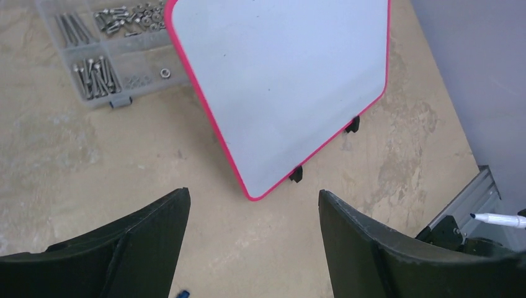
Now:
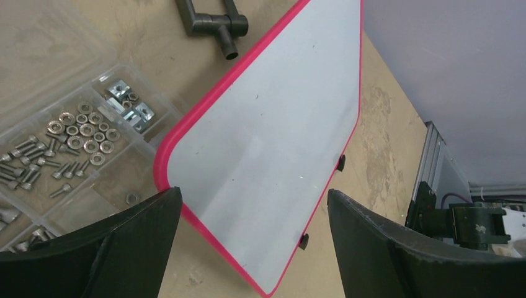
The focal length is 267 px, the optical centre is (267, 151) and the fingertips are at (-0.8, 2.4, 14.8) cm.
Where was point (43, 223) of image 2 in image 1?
[106, 50]
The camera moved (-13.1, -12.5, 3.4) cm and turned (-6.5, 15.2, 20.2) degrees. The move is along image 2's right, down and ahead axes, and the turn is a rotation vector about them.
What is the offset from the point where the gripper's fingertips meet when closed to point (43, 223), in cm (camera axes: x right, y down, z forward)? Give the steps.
In image 1: (106, 50)
Lens distortion: small
Without the rotation = (106, 50) rotated by (6.5, -15.2, -20.2) degrees = (-66, 80)
Disparity in y = 80 - 223 = -143 px
Pixels from centre = 80 - 151 = -71 px
Depth = (focal length · move down - pixels from centre · move ahead) / disparity = (267 · (-12.5) - (-71) · 3.4) / (-143) = (-3337.5 - (-241.4)) / (-143) = -3096.1 / (-143) = 21.7 cm
Right of the camera ≈ -18.5 cm
Down from the camera ≈ 6.0 cm
Offset = (right, down, depth) - fingertips = (-18.5, 6.0, 21.7) - (-0.8, 2.4, 14.8) = (-17.7, 3.6, 6.9) cm
Between the fingers? no
